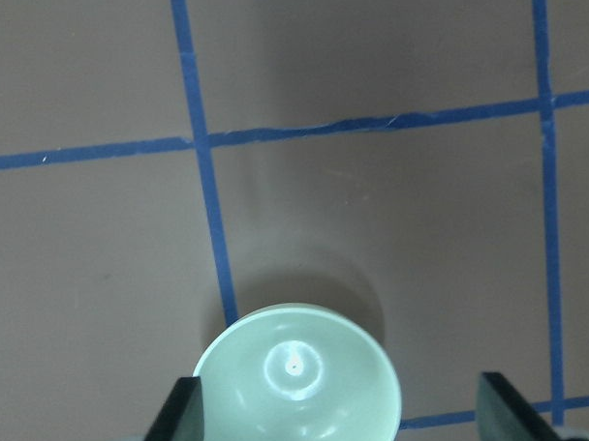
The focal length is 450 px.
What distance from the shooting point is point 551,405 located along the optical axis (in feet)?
1.090

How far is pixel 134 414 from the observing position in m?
0.337

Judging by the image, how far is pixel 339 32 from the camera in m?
0.270

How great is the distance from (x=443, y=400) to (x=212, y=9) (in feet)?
1.021

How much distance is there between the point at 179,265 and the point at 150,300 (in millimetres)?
33

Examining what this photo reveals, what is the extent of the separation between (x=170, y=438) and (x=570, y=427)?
349mm

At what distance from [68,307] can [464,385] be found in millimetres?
287

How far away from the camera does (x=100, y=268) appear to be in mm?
310

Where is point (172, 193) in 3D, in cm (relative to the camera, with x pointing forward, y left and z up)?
(29.9, 7.9, 1.7)

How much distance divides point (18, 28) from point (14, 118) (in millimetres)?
54

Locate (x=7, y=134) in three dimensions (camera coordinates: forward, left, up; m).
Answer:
(0.288, 0.180, 0.054)

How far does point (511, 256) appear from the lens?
0.305m

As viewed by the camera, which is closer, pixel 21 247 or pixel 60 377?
pixel 21 247

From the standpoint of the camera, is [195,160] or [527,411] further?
[195,160]

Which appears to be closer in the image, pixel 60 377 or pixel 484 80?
pixel 484 80

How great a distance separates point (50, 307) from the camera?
31.5cm

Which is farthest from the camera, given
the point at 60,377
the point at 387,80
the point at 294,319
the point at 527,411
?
the point at 60,377

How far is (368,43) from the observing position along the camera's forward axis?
27.2 centimetres

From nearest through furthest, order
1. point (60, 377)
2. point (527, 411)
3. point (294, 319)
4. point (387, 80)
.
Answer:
point (527, 411) → point (387, 80) → point (294, 319) → point (60, 377)

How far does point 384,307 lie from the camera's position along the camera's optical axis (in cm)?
31.9

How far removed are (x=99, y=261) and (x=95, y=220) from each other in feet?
0.093

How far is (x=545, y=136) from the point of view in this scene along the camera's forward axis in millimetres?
289

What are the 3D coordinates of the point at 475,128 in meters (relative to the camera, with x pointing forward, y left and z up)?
(0.286, -0.115, 0.059)
